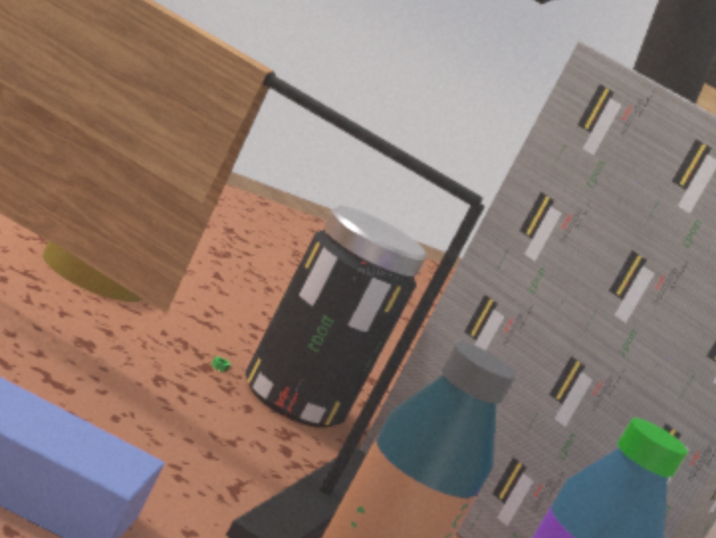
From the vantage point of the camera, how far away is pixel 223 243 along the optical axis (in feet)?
3.394

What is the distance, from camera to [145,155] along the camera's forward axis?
66.0 centimetres

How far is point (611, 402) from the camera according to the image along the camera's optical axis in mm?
657

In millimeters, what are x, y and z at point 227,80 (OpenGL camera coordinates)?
(-64, 93, -644)

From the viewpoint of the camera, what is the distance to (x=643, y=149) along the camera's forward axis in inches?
26.05

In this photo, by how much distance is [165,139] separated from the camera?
656 millimetres

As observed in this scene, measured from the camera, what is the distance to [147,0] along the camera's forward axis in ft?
2.158

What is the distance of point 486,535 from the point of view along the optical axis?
695 millimetres

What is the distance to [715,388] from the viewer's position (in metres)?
0.623

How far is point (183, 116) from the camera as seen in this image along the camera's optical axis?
0.652m

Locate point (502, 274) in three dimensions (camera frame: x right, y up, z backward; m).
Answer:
(0.082, -0.003, -0.706)

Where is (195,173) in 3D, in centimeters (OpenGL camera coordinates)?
(-8.1, 4.7, -65.1)
